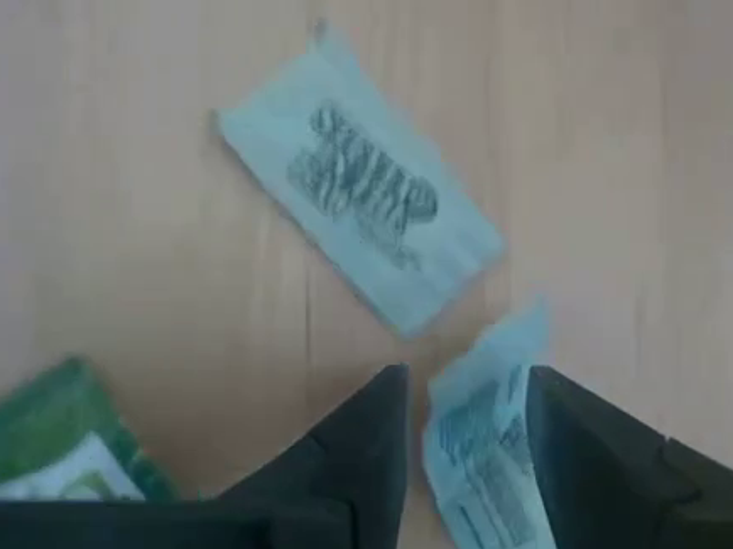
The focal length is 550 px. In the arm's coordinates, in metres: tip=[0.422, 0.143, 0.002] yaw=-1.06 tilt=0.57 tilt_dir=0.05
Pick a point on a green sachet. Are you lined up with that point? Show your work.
Green sachet: pixel (44, 448)
Spot straight below the gripper: (449, 393)
Error right in the image ~ -0.076 m
Error up in the image ~ -0.010 m
Image right, in the arm's axes = (cos(yaw), sin(yaw)) = (cos(-1.06), sin(-1.06)) = (0.489, -0.872)
Image up, in the arm's axes = (-sin(yaw), cos(yaw)) = (0.872, 0.489)
Move = error right * image right + error up * image up = -0.076 * (0.489, -0.872) + (-0.010) * (0.872, 0.489) = (-0.046, 0.061) m
New position = tip + move = (0.422, 0.143) + (-0.046, 0.061) = (0.376, 0.204) m
Length of the move = sqrt((-0.046)**2 + 0.061**2) = 0.076 m
Lined up (within 0.02 m)? 0.076 >= 0.02, so no
